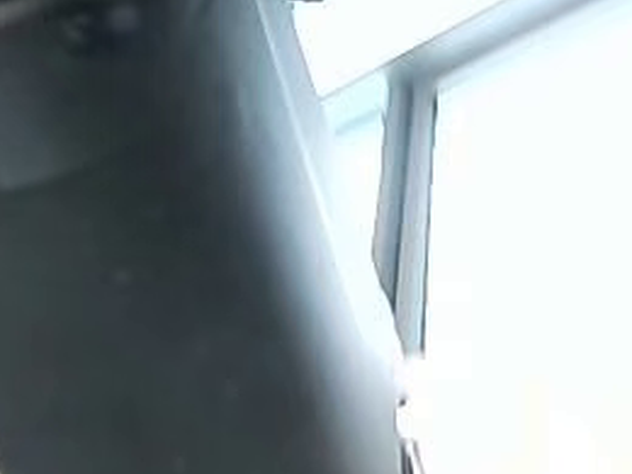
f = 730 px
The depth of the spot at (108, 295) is 58 mm.
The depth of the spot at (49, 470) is 65 mm.
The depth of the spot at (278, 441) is 67 mm.
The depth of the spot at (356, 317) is 76 mm.
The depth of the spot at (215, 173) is 58 mm.
